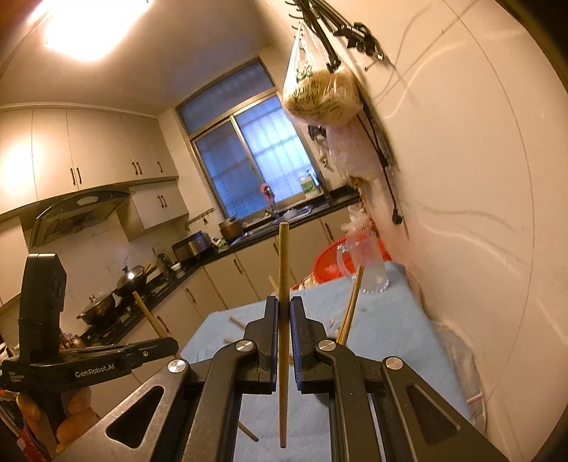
Prompt: Depth reading at the spot at pixel x=401, y=202? (in m)
Response: About 0.62 m

Prompt: Verify: the spot at pixel x=314, y=253 has smaller depth from the camera than the spot at pixel x=436, y=193. Return a boolean.
Response: False

Prompt: camera to the spot at pixel x=223, y=293 distance pls
(in m)
Response: About 1.91 m

Prompt: Give me the depth of the spot at pixel x=352, y=210. (in m)
Response: About 1.25 m

Prompt: Assess if the spot at pixel x=143, y=315 is at a larger distance from the camera than the spot at pixel x=303, y=186. Return a boolean.
Response: False

